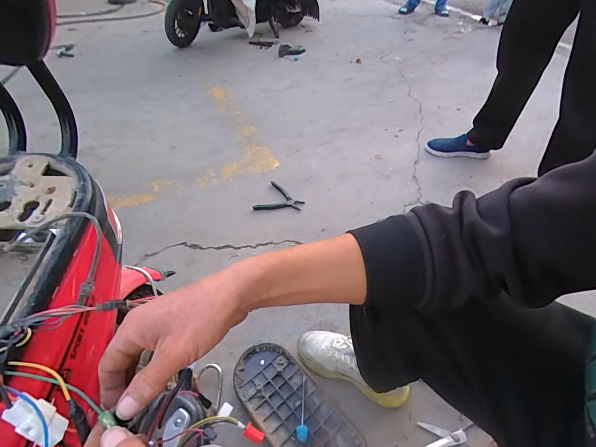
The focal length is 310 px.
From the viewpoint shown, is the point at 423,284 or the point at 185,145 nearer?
the point at 423,284

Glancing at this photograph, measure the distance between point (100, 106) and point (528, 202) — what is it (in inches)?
67.85

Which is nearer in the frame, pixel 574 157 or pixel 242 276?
pixel 242 276

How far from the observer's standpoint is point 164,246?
1003 millimetres

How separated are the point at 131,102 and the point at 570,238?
1764 mm

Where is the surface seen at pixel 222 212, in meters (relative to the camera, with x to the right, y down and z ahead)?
(-0.270, -0.041, 1.119)

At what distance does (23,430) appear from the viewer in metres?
0.22

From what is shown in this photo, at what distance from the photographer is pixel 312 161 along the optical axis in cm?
137.9

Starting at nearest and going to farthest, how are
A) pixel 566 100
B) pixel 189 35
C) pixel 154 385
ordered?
pixel 154 385
pixel 566 100
pixel 189 35

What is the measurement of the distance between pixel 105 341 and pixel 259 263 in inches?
13.56

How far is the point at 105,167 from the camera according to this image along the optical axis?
1154mm

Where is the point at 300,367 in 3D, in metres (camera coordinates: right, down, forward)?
(0.007, 0.343, 0.741)

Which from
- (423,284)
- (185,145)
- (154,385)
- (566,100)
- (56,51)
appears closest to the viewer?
(154,385)

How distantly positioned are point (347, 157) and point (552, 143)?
734 mm

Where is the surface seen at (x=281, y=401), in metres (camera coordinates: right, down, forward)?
(-0.037, 0.394, 0.690)

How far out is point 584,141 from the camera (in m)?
1.02

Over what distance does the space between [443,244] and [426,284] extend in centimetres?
4.3

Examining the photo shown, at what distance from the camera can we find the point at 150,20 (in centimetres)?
219.1

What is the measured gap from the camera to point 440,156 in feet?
4.83

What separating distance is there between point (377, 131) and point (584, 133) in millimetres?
822

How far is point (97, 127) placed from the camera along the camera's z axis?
1388mm

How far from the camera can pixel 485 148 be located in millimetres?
1396

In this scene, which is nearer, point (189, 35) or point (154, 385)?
point (154, 385)
